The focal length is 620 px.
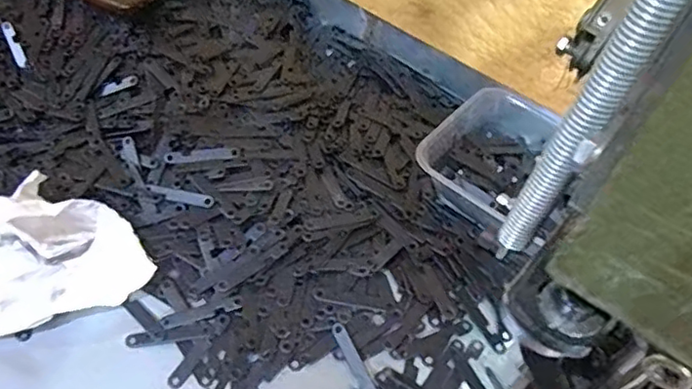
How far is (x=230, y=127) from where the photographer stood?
17.62 inches

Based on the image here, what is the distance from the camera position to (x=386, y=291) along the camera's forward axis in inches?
15.71

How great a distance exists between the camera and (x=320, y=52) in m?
0.53

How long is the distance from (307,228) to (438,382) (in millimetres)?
127

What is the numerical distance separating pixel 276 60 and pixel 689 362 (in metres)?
0.41

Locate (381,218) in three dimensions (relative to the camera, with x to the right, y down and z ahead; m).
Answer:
(0.023, 0.017, 0.424)

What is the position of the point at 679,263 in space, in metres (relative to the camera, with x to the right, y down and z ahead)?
(0.065, 0.014, 0.125)

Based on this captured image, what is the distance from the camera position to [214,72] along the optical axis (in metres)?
0.48

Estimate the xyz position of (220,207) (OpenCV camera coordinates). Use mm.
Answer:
(-85, 9, 411)

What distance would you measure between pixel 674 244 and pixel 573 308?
5.7 cm

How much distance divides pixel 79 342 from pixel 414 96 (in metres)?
0.31

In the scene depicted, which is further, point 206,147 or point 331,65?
point 331,65

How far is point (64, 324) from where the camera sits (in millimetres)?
361

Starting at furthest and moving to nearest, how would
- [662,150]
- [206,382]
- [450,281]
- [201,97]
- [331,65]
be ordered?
[331,65] > [201,97] > [450,281] > [206,382] > [662,150]

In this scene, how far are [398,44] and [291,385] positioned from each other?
301mm

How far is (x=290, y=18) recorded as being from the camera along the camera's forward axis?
1.781 ft

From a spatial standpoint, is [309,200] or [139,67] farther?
[139,67]

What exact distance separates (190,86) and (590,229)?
0.39 m

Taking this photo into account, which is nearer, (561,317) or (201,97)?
(561,317)

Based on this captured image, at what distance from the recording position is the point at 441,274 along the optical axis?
0.41 meters

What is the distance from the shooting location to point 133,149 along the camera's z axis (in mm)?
433

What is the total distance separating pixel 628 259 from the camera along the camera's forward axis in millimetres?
133

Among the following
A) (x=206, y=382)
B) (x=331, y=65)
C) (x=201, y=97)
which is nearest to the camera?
(x=206, y=382)
